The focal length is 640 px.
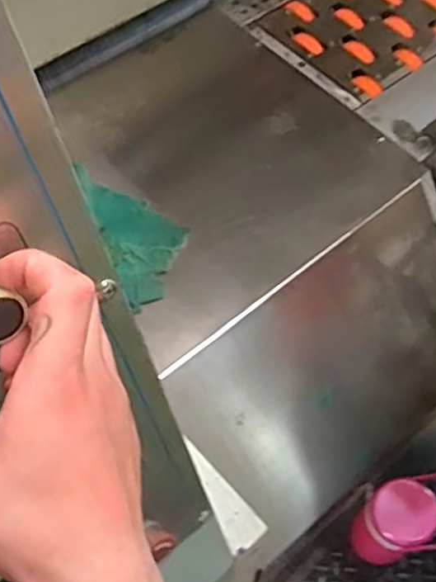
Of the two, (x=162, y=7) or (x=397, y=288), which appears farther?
(x=162, y=7)

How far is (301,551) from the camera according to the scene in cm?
126.2

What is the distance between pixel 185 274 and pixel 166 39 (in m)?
0.46

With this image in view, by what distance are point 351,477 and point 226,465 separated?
0.23m

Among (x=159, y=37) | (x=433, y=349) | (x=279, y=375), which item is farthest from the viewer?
(x=159, y=37)

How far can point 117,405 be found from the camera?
30.6 centimetres

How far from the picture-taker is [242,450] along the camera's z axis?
0.85 meters

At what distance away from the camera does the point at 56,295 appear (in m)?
0.28

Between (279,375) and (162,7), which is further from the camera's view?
(162,7)

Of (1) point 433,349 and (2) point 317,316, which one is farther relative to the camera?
(1) point 433,349

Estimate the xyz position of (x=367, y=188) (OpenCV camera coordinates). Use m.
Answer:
(0.218, -0.143, 0.945)

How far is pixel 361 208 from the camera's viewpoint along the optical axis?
926mm

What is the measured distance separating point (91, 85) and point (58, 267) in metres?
0.85

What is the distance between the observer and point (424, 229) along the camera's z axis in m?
0.97

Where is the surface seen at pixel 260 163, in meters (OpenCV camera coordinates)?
(0.067, -0.185, 0.999)

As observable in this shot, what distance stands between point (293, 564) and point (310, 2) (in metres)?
1.05

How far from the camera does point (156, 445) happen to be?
0.49 meters

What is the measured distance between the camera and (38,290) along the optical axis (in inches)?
11.19

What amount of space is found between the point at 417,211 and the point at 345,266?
6.16 inches

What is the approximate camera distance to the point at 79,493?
0.874 feet

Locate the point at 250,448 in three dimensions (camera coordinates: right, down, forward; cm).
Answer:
(4.6, 22.0, 86.3)

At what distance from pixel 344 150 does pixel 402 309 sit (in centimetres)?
25.3

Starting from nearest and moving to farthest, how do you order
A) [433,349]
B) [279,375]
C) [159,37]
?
1. [279,375]
2. [433,349]
3. [159,37]
